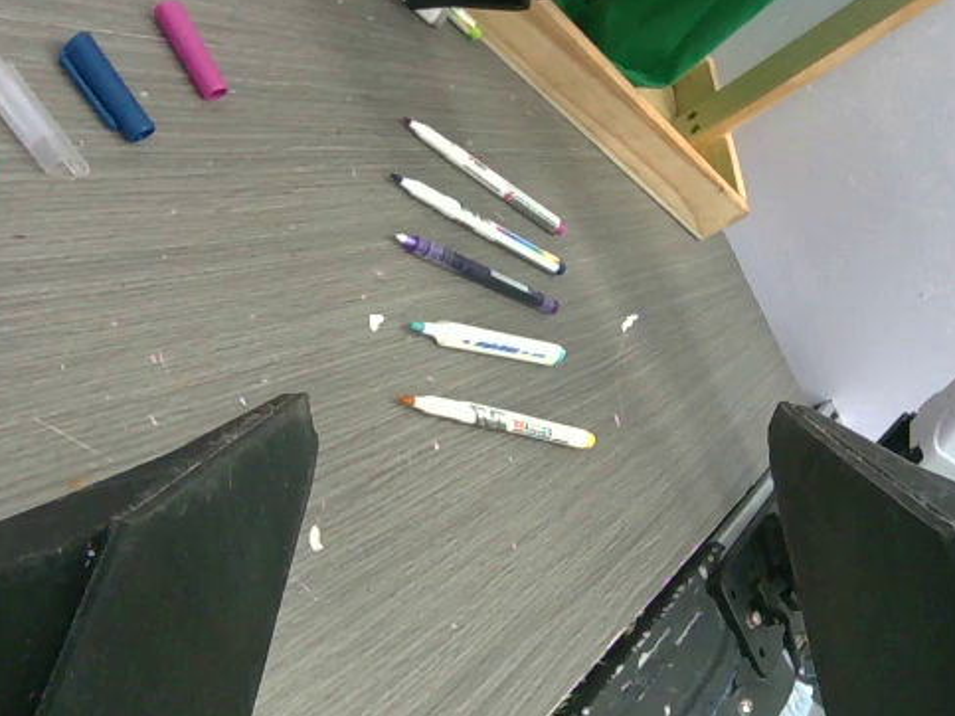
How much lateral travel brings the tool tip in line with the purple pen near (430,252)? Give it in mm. left: 60 mm
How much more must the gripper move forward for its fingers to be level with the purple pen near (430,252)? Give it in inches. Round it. 8 in
